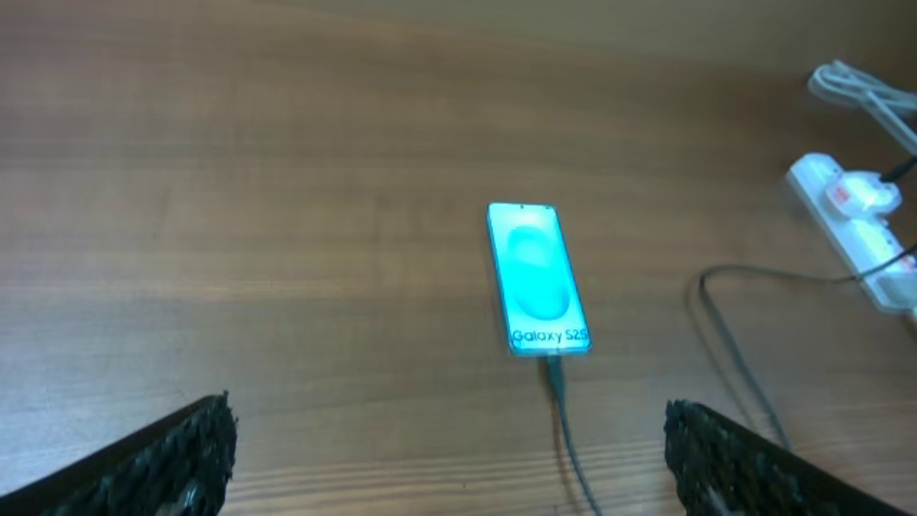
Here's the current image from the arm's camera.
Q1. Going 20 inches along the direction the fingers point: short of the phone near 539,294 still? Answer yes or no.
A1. No

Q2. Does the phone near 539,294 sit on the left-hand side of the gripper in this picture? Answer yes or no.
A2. No

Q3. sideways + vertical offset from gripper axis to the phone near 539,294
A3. Right: 2.6 inches; down: 4.9 inches

